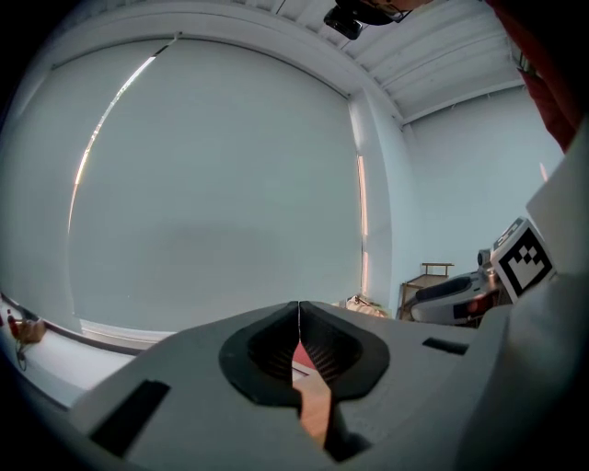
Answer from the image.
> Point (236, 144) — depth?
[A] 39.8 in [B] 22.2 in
[B]
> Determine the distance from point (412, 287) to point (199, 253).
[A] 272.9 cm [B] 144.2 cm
[B]
